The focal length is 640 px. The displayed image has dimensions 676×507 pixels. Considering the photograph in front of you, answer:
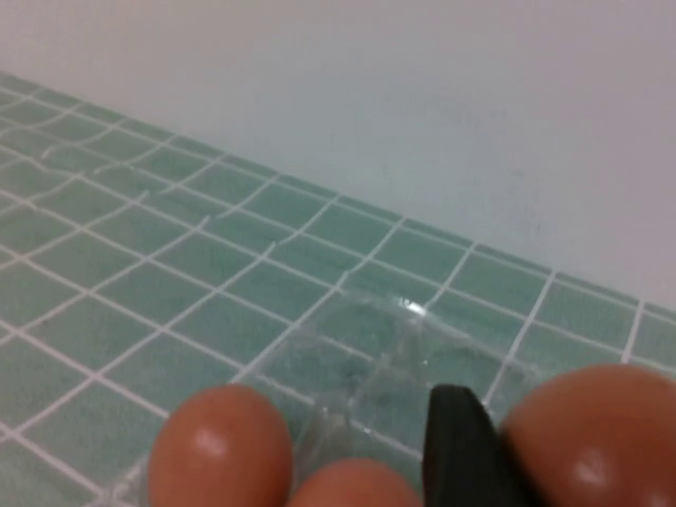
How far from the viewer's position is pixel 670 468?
0.327 feet

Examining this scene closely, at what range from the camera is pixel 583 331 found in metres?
0.329

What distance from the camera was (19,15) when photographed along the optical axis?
485mm

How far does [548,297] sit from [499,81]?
11.7 cm

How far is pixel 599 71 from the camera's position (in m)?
0.301

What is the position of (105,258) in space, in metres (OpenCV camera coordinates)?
(-0.121, -0.005, 0.339)

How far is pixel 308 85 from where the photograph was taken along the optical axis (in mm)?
385

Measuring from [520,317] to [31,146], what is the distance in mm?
331

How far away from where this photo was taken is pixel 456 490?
0.274ft

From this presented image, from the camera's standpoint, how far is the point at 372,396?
0.273 meters

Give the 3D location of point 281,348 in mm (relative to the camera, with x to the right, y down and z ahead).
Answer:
(-25, 37, 292)

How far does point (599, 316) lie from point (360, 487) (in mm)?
208

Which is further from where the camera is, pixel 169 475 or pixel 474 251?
pixel 474 251

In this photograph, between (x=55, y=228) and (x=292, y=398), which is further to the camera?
(x=55, y=228)

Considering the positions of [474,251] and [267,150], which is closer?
[474,251]

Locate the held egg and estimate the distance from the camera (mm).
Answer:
[598,437], 104 mm

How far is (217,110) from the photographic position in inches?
17.08

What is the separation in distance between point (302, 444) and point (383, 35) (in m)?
0.218
